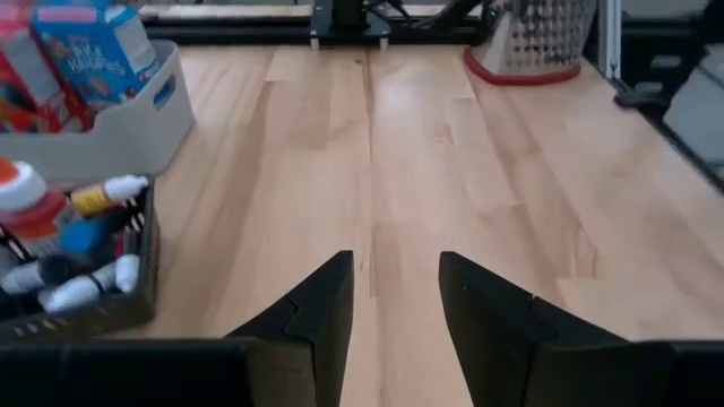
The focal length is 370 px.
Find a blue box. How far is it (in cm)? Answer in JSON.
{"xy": [94, 39], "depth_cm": 30.8}
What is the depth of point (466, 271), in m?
0.088
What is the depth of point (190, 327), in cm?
25.2
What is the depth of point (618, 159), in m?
0.387
